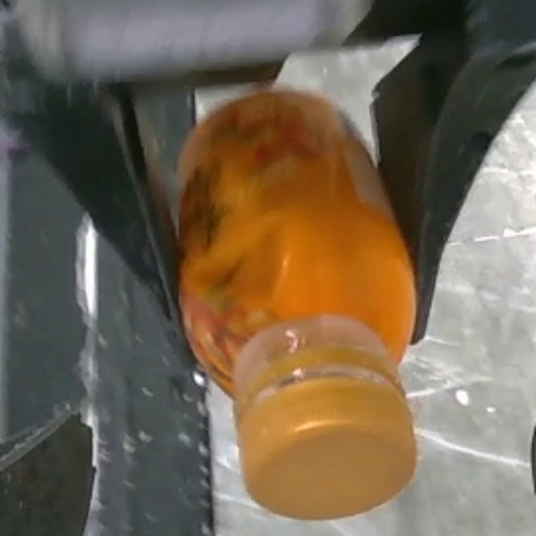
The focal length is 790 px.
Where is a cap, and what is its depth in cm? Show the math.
Position in the image: (324, 444)
Endpoints: (239, 441), (413, 425)
Span in pixels = √((413 − 239)² + (441 − 425)²) = 175 px
Real span ≈ 3.7 cm
Distance = focal length × real span ÷ span in pixels = 790 × 3.7 ÷ 175 = 16.7 cm
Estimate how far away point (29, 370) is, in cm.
44.4
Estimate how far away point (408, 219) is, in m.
0.20
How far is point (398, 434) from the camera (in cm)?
16.8
